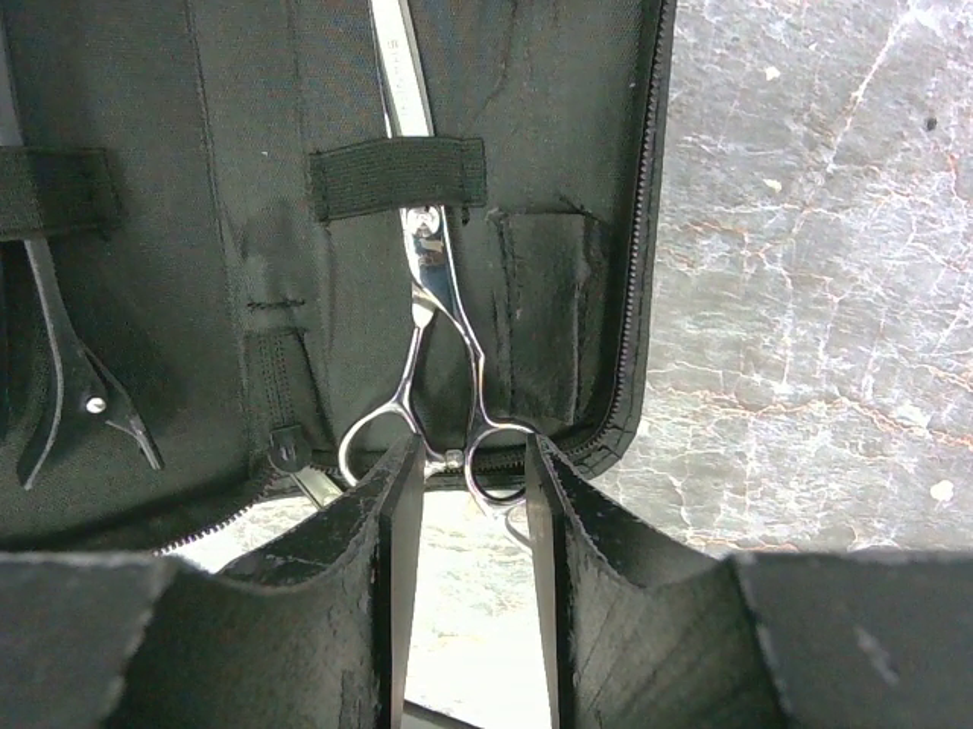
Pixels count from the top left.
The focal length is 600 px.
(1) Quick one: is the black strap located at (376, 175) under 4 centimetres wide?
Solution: Yep
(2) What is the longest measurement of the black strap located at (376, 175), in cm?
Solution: Around 4.4 centimetres
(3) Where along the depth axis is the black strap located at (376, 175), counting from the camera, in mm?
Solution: Around 147 millimetres
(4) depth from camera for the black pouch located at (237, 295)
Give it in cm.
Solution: Around 15.5 centimetres
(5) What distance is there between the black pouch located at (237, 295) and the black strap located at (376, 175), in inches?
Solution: Around 1.9 inches
